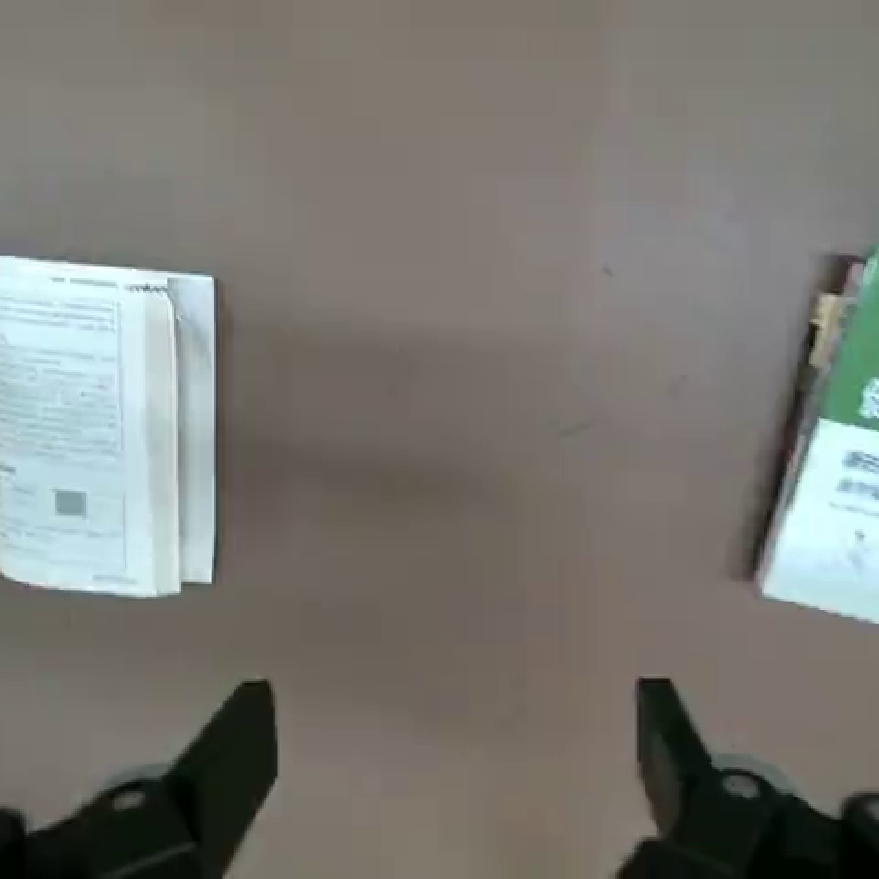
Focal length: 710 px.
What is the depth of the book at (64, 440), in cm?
53.4
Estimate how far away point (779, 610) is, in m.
0.528
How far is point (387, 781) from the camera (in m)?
0.589
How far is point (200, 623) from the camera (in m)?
0.575
